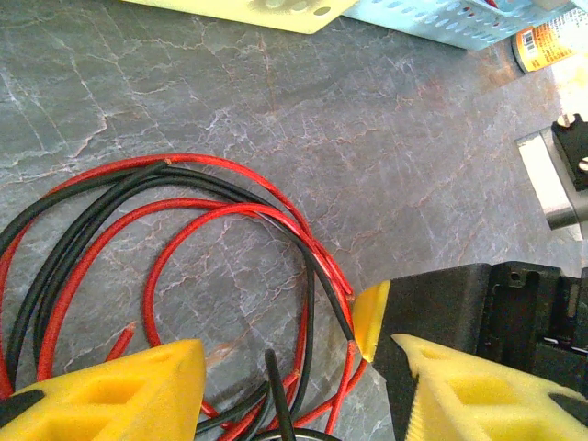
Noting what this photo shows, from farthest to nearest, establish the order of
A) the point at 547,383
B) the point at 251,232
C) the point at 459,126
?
the point at 459,126 → the point at 251,232 → the point at 547,383

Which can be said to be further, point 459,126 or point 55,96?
point 459,126

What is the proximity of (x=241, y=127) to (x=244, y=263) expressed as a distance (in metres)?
0.060

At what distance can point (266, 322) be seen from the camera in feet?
0.502

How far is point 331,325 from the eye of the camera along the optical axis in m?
0.174

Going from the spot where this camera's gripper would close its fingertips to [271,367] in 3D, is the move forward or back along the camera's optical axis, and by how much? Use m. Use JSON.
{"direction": "forward", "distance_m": 0.043}

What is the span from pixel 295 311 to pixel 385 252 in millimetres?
74

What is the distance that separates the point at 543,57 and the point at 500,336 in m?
0.402

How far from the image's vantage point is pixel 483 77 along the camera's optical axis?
1.121 ft

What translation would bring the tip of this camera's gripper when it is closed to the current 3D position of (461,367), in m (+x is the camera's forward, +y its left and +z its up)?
(-0.022, -0.033, 0.005)

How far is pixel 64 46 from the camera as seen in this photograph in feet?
0.400

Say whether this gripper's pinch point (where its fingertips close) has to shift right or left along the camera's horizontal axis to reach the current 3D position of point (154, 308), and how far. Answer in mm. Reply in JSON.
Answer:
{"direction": "left", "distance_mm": 49}

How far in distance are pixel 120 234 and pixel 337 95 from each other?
0.141 metres

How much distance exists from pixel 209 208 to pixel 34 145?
60 millimetres

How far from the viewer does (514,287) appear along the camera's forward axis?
121mm

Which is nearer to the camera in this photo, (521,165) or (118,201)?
(118,201)

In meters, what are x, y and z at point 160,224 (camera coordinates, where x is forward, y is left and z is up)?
(0.132, 0.047, -0.001)

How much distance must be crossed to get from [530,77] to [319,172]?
0.396m

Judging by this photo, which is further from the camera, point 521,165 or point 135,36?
point 521,165

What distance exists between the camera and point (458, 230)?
10.43 inches

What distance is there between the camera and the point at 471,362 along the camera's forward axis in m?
0.074

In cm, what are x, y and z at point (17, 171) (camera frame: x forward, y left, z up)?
(10.8, 8.2, 1.5)

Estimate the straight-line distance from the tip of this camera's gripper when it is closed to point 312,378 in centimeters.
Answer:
7.9

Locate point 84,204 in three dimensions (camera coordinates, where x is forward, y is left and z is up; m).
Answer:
(0.118, 0.067, 0.006)

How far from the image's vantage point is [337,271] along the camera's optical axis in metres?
0.177

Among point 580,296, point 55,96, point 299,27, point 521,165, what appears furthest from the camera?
point 521,165

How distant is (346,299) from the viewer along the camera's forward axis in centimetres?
17.9
